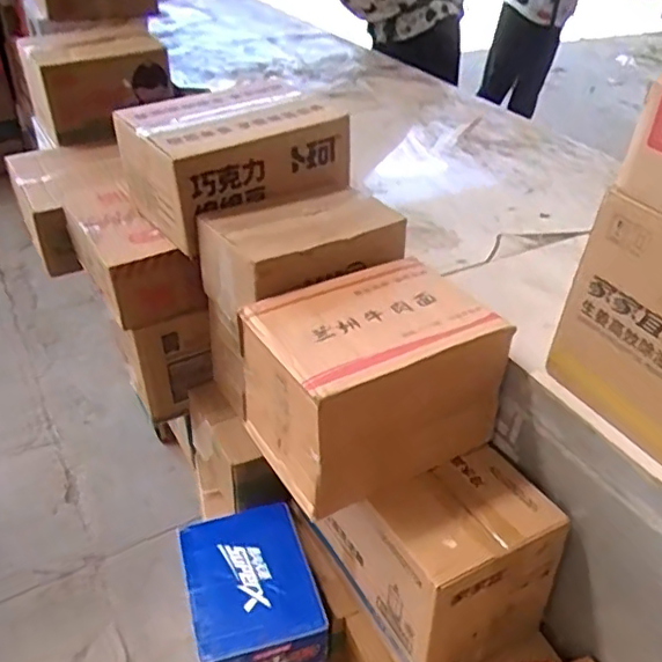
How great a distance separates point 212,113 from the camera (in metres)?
1.205

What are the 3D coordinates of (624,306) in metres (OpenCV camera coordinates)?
(0.365, -0.031, 0.822)

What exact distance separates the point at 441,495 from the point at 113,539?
95.8 cm

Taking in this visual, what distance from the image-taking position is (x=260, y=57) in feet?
7.586

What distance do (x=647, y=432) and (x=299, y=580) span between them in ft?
1.918

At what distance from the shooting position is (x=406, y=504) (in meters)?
1.039

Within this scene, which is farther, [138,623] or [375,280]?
[138,623]

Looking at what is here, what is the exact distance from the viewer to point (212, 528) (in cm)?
117.7

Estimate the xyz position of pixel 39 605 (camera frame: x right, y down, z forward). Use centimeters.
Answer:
(-65.1, 61.5, 147.7)

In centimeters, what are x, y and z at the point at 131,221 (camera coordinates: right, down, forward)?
(-39.6, -21.7, 130.9)

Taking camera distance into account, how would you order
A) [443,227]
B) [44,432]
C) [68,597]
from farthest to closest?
[44,432] > [68,597] > [443,227]

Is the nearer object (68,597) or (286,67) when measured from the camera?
(68,597)

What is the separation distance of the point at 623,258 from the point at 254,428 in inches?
23.55

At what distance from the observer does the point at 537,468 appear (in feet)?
3.299

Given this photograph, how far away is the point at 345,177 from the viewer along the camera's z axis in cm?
129.1

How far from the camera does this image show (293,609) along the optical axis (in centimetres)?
104.1

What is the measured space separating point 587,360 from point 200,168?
0.640 metres

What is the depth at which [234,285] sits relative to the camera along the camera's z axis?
1122 mm

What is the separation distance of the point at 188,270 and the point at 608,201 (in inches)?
27.78

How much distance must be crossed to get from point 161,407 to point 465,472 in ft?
2.131

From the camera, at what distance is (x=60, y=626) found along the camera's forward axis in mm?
1506

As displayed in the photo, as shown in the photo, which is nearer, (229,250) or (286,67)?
(229,250)

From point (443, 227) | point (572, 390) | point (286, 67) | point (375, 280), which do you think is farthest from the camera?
point (286, 67)
